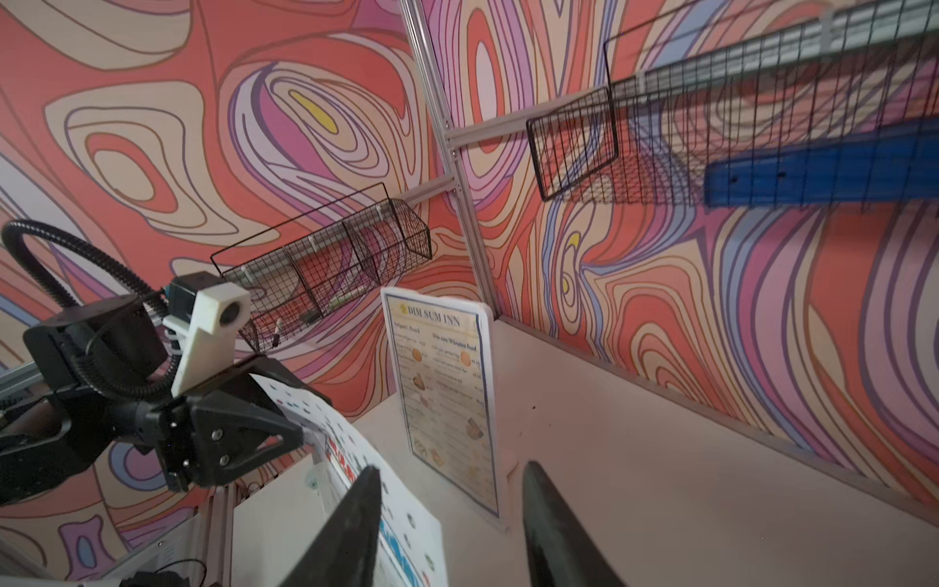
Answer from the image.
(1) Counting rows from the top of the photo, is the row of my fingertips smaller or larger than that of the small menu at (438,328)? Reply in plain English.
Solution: The row number is larger for the fingertips.
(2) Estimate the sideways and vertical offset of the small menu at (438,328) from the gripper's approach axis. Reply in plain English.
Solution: Move the gripper 2.5 cm left and 15.8 cm down.
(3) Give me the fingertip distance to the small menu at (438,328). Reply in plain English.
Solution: 36.3 cm, roughly.
